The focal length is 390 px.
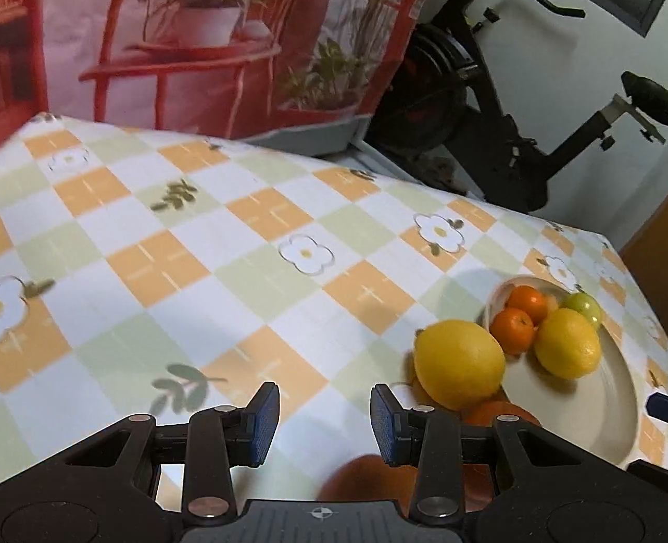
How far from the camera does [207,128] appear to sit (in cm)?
80.4

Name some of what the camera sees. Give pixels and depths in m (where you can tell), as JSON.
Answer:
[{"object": "plate", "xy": [591, 417], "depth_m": 0.277}, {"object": "loose lemon", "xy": [458, 365], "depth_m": 0.218}, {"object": "blurred red fruit", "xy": [362, 480]}, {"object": "checked flower cloth", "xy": [175, 270], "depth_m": 0.254}, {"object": "exercise bike", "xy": [508, 122], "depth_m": 0.963}]

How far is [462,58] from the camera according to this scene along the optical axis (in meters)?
1.071

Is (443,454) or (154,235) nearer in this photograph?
(443,454)

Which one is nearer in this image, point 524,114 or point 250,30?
point 250,30

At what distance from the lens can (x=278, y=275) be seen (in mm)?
281

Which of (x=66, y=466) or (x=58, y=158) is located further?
(x=58, y=158)

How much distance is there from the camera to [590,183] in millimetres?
1212

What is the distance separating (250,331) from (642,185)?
1.475 meters

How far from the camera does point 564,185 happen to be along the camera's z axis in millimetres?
1288

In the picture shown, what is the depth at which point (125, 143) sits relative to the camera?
336mm

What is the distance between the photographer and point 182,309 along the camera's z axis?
23.6 centimetres

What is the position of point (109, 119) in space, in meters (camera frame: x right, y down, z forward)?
(-0.411, -0.290, 0.598)

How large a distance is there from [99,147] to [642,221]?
1.561 m

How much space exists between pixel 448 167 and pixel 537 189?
398 millimetres

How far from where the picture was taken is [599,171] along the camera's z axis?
3.841 ft

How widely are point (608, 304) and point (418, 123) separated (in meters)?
1.032

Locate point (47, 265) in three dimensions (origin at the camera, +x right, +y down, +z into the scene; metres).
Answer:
(-0.200, -0.008, 0.220)
